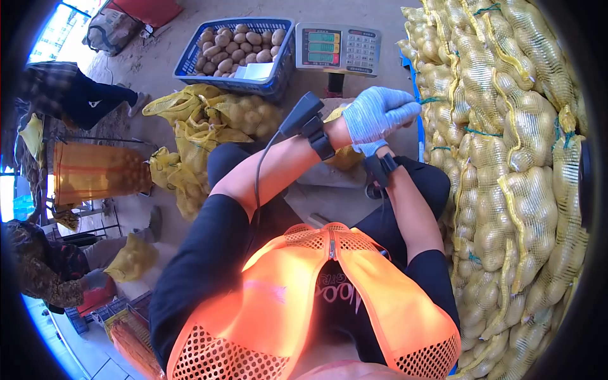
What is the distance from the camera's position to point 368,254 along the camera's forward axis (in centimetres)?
28.3

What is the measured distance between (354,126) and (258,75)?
0.646m

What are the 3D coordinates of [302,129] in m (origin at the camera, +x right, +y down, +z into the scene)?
(0.007, -0.073, 0.257)

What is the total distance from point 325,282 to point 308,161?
18.3cm

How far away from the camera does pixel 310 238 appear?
332 mm

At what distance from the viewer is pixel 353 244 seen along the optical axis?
0.308 metres

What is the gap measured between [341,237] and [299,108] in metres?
0.220

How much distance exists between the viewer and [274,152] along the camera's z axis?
284 mm

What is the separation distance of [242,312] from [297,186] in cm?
72.2

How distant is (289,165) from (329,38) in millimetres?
441

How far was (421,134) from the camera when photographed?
71.3 centimetres

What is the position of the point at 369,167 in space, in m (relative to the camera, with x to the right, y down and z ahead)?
(0.138, -0.030, 0.359)

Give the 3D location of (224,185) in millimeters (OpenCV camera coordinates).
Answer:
(-117, 3, 301)

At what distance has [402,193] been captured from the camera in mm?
351

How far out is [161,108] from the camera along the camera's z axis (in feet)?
2.134

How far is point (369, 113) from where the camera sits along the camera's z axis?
22.7 cm

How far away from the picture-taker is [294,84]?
85.8cm
